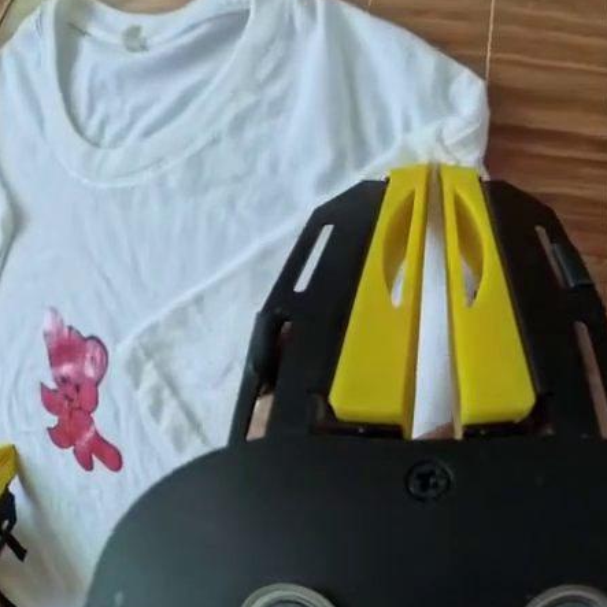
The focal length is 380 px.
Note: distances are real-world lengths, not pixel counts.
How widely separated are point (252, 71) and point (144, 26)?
102 millimetres

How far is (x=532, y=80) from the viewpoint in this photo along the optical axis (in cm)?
13.1

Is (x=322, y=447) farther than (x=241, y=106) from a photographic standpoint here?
No

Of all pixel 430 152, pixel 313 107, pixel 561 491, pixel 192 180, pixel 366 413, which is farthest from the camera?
pixel 192 180

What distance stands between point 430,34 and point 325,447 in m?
0.183

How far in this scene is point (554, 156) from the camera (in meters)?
0.132

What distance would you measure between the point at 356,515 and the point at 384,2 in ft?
0.693

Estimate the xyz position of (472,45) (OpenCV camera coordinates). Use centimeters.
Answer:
(7.4, -12.1, 13.9)

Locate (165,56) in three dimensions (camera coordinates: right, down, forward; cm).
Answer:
(-9.5, -13.7, 19.9)

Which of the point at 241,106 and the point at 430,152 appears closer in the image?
the point at 430,152

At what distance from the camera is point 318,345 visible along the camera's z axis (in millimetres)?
77

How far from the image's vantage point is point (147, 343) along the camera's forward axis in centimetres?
21.8

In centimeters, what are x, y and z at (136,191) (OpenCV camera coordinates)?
(-10.0, -5.7, 21.3)

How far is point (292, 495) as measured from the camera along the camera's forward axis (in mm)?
56

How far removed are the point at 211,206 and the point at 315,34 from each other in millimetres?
101

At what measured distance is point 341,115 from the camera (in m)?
0.162

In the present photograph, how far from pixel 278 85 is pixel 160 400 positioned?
0.591ft

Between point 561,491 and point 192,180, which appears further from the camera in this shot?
point 192,180

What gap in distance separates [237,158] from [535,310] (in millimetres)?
161

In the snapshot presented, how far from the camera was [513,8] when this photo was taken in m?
0.128

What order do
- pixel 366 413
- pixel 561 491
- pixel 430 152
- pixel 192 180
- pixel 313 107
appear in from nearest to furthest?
pixel 561 491 < pixel 366 413 < pixel 430 152 < pixel 313 107 < pixel 192 180

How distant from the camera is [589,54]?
0.117m

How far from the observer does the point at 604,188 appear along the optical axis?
4.92 inches
